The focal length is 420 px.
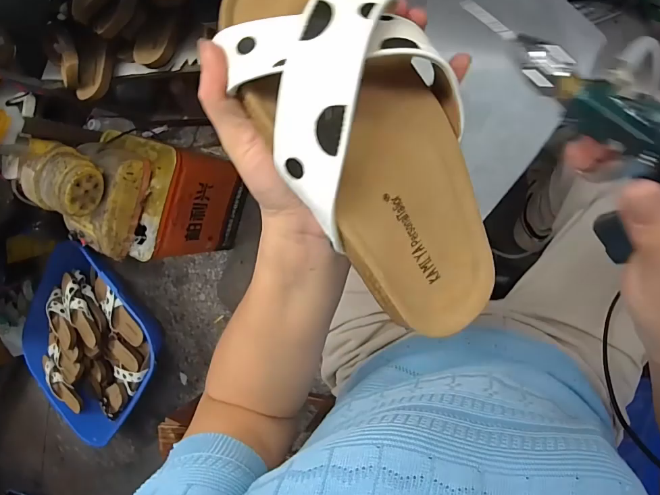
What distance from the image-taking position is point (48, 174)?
0.615 meters

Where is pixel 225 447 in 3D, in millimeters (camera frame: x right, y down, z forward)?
(-75, 144, 269)

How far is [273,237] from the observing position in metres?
0.240

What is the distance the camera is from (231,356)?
12.38 inches

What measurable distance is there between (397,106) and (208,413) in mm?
283

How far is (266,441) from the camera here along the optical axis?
30.3 cm

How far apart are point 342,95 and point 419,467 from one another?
188 mm

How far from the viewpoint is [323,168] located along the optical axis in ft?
0.597

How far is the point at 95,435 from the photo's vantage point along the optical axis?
1.165m

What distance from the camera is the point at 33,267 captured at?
122.7cm

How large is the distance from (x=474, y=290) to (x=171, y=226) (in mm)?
717

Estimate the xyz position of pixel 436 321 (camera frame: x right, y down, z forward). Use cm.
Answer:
(5.8, 4.0, 21.9)

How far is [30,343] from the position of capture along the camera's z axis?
1.192m

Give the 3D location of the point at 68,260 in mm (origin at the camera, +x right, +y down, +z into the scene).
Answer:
(-826, 42, 1133)

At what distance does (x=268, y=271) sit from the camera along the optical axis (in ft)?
0.832
